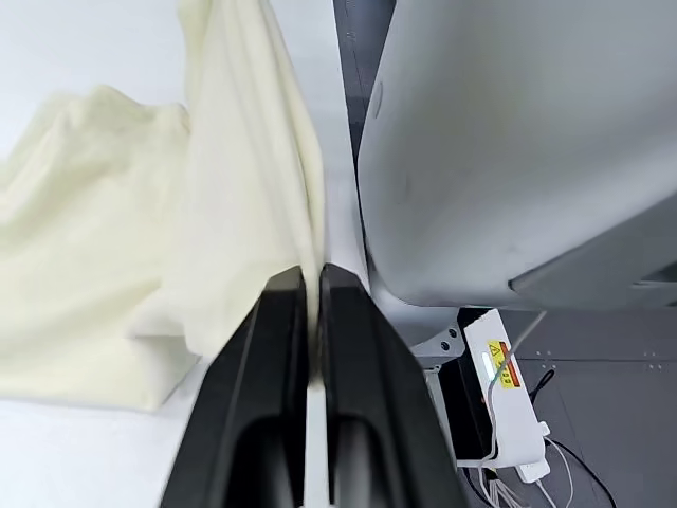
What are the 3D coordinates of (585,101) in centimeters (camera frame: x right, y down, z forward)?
(5.4, -3.6, 6.9)

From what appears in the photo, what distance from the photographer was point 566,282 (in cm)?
10.7

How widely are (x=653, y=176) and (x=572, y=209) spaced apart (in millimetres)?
18

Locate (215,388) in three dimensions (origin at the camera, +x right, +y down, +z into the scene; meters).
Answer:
(-0.023, 0.022, 0.059)

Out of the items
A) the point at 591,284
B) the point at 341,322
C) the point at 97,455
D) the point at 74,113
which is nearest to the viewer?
the point at 341,322

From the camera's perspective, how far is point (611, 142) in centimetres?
6.8

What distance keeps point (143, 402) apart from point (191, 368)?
28 millimetres

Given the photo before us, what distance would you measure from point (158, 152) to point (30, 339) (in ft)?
0.497

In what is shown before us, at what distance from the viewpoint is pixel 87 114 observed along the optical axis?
240 mm

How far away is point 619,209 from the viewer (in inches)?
2.94

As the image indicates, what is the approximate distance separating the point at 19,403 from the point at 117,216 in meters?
0.121

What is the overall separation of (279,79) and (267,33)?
18 millimetres

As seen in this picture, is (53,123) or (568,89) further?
(53,123)

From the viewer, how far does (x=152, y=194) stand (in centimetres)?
23.2

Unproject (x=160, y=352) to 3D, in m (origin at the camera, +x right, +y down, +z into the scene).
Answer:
(-0.099, 0.048, 0.180)

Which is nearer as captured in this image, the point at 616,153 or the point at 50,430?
the point at 616,153

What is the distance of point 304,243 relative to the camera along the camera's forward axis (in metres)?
0.088

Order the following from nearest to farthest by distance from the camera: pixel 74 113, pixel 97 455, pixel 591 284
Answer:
pixel 591 284
pixel 97 455
pixel 74 113

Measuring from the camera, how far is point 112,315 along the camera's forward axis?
184mm

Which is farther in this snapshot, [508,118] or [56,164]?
[56,164]

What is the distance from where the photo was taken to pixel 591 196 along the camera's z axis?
77mm

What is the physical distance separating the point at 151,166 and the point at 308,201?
20.5 cm

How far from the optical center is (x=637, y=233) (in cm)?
7.8
